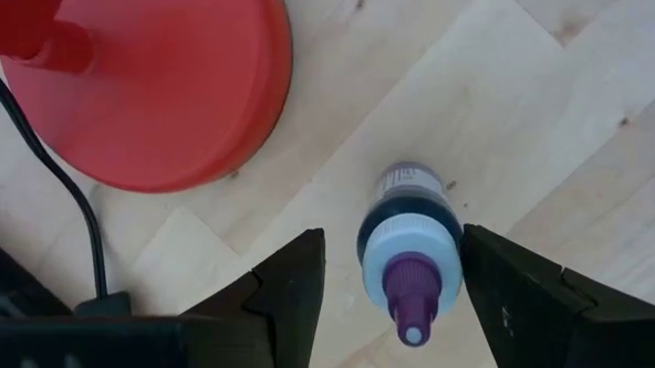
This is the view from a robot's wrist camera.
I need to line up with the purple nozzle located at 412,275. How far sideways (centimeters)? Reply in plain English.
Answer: My estimate is 0.4 centimeters to the right.
